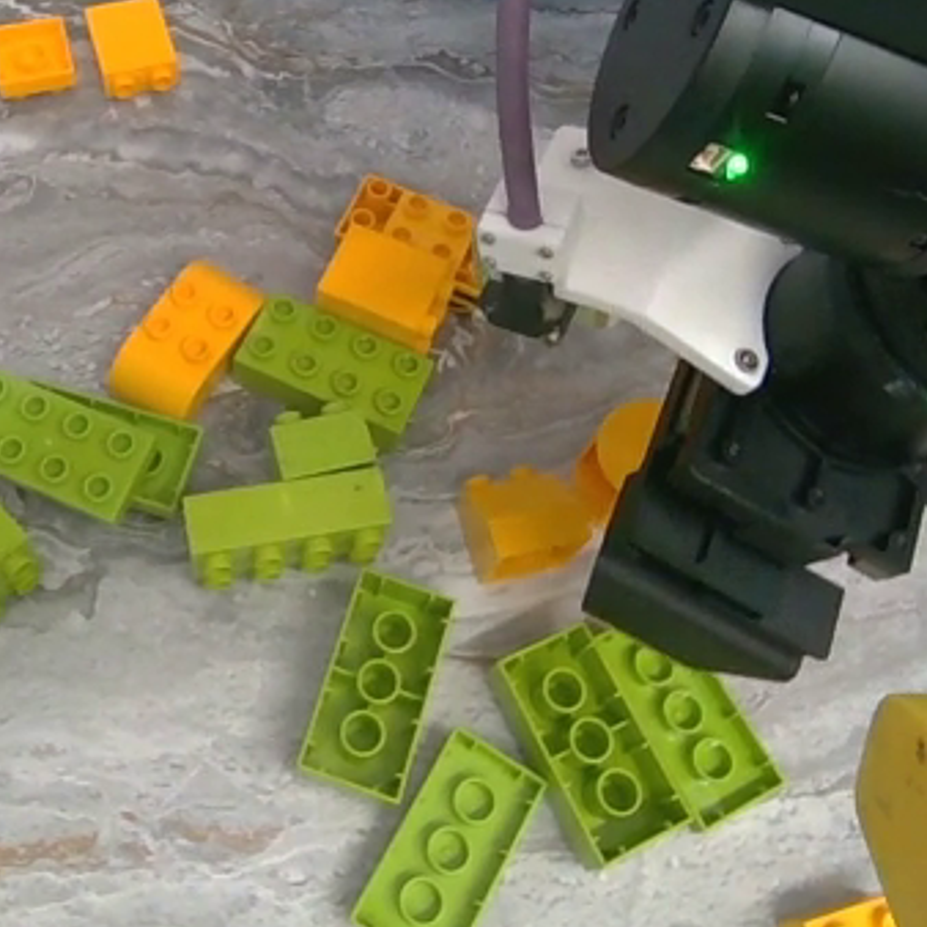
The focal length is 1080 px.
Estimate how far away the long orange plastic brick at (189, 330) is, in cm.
39.5
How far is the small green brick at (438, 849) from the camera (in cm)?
30.9
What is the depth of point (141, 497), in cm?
35.6
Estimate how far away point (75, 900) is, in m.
0.310
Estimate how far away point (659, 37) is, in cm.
18.4
